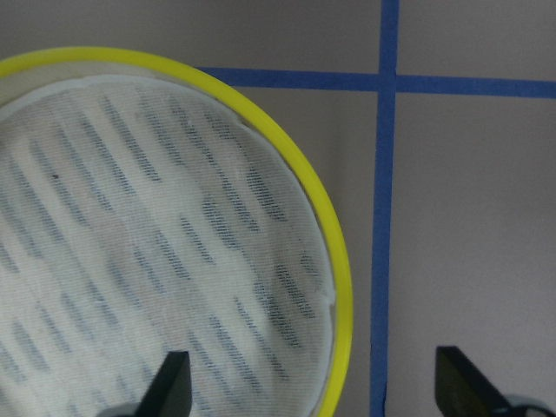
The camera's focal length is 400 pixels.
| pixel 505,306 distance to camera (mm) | 226 |
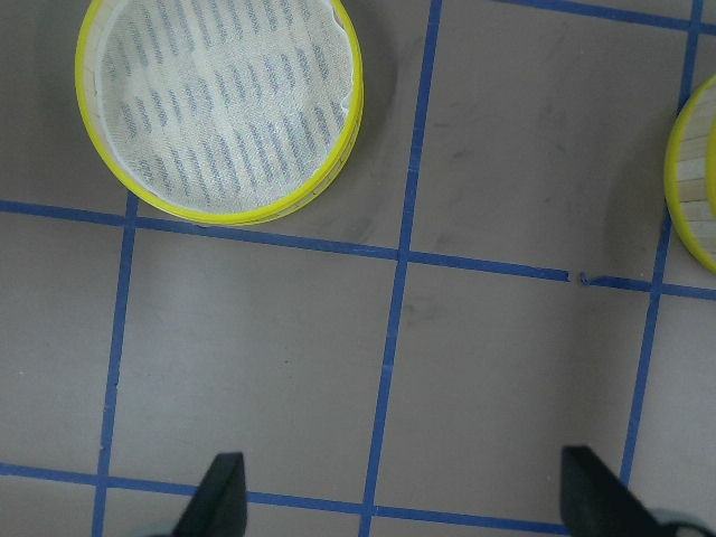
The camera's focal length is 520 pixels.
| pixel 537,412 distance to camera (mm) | 483 |
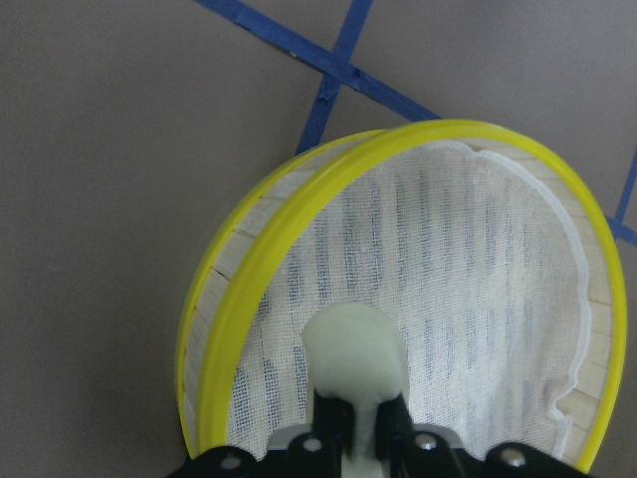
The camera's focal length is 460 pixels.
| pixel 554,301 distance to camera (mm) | 253 |
